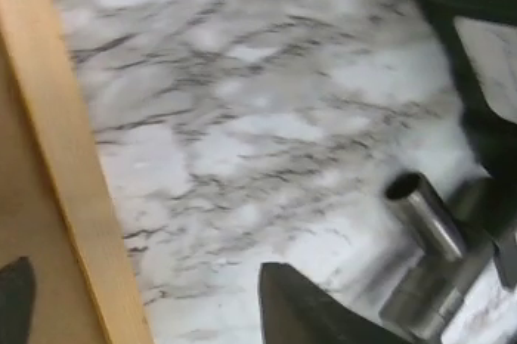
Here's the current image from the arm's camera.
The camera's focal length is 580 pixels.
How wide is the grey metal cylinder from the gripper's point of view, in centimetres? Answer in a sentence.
To fit around the grey metal cylinder, the fingers should spread 1.8 cm.
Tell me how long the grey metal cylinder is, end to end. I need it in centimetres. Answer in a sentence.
In real life, the grey metal cylinder is about 4.6 cm long.
